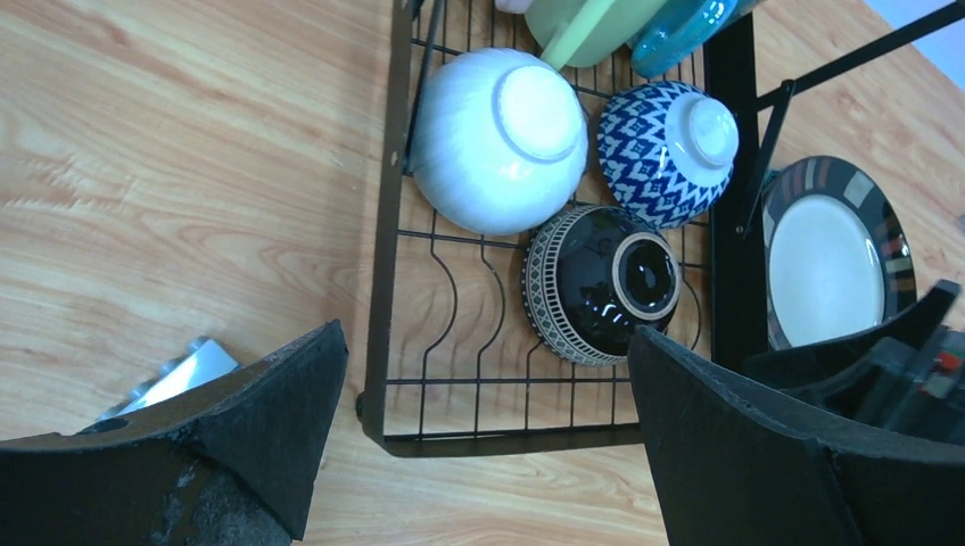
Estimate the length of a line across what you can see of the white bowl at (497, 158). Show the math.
True size ≈ 10.6 cm
Opposite edges: (478, 232), (522, 52)
Size in the image = √((522 − 478)² + (232 − 52)²) = 185 px
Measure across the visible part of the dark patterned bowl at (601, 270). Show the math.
True size ≈ 9.7 cm
Opposite edges: (533, 327), (662, 236)
Size in the image = √((662 − 533)² + (327 − 236)²) = 158 px
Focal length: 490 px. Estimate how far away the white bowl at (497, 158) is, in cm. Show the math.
Distance from the camera = focal length × true size / size in the image = 490 × 10.6 / 185 = 28.1 cm
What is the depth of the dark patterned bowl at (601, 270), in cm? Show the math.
Distance from the camera = focal length × true size / size in the image = 490 × 9.7 / 158 = 30.1 cm
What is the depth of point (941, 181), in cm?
63.8
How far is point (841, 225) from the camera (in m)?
0.452
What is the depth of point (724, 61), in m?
0.413
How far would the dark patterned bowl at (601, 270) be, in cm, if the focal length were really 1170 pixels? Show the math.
Distance from the camera = focal length × true size / size in the image = 1170 × 9.7 / 158 = 71.8 cm
